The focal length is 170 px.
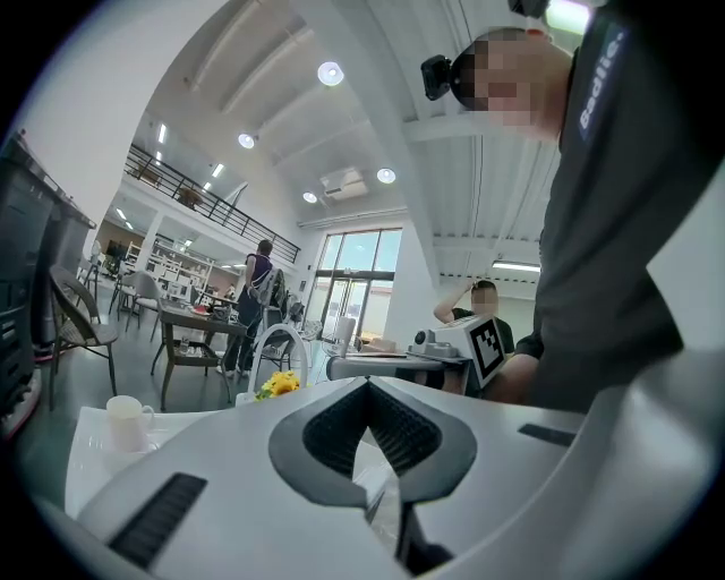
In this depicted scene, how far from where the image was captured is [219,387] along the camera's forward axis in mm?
1142

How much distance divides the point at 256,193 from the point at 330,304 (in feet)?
16.021

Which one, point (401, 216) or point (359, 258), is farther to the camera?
point (359, 258)

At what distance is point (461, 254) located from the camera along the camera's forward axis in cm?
304.9

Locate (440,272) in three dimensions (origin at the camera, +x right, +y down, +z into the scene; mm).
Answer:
(1961, -467, 4188)

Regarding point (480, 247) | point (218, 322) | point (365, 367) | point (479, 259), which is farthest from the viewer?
point (479, 259)

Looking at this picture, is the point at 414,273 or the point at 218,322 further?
the point at 414,273

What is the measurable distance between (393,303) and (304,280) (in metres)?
3.759

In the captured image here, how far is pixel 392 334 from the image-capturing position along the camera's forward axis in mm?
4586

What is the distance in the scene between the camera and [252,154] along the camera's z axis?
169.46 inches

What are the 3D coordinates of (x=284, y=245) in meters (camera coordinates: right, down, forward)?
(-3.169, -1.819, 6.389)

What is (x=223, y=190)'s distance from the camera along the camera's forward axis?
16.734ft

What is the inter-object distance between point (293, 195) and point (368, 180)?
10.900ft

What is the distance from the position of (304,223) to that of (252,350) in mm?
6456

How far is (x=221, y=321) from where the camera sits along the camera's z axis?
1038mm

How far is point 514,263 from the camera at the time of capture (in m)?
2.278

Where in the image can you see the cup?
[128, 423]

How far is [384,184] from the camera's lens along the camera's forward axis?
4.954 metres
